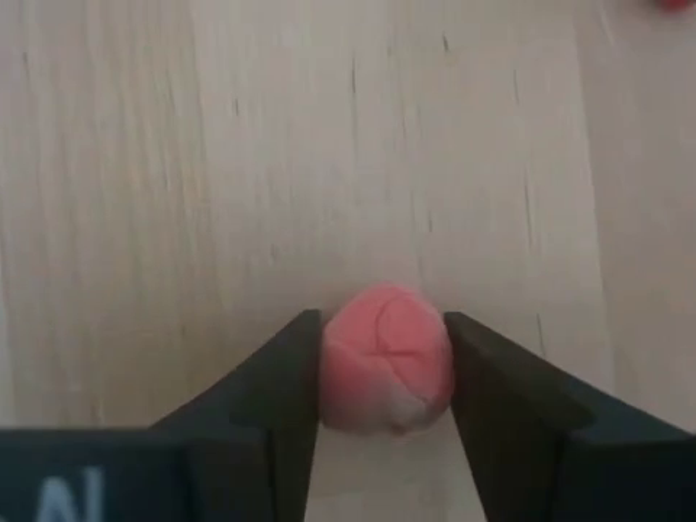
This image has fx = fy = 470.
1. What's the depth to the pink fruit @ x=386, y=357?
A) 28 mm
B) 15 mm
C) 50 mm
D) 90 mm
D)
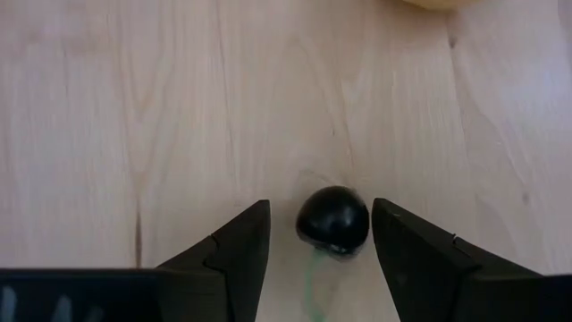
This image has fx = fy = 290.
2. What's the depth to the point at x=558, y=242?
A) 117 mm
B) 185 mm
A)
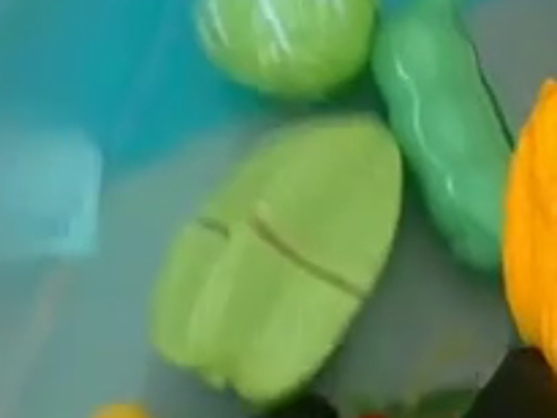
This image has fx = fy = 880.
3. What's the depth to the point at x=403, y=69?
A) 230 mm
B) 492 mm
A)
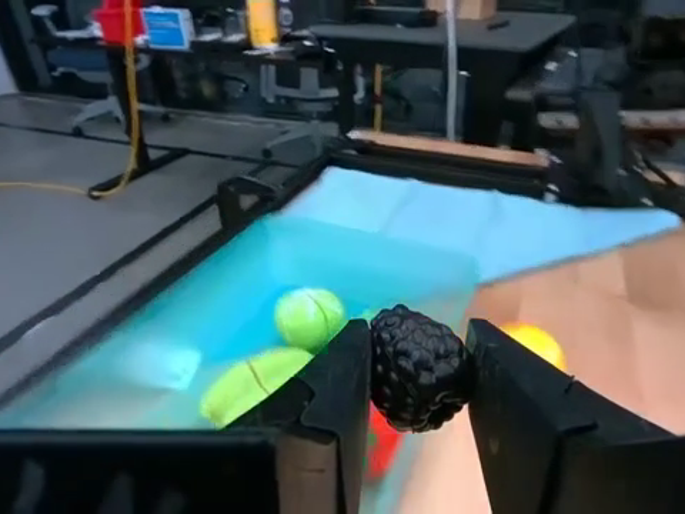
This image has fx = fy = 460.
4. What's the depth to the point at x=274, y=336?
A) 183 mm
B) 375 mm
B)
